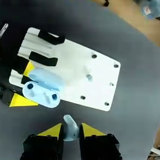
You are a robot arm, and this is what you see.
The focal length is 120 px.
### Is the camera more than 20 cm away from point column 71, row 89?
yes

